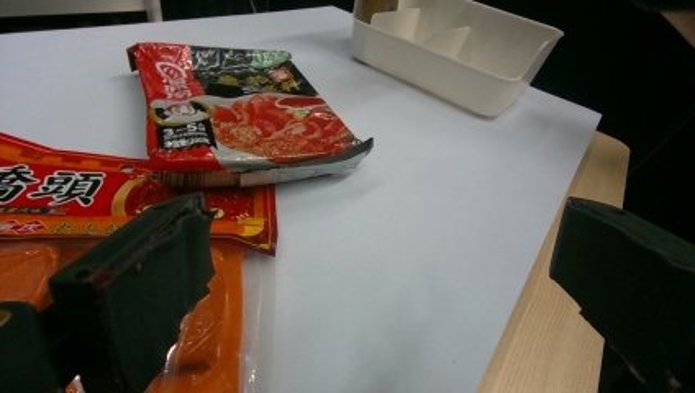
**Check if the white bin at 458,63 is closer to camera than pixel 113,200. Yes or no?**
no

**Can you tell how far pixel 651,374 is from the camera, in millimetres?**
64 mm

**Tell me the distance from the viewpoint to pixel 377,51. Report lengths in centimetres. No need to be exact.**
44 cm

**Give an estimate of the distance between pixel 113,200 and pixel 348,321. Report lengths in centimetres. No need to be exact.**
15 cm

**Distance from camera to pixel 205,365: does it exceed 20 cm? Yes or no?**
no

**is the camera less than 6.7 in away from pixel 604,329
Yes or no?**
yes

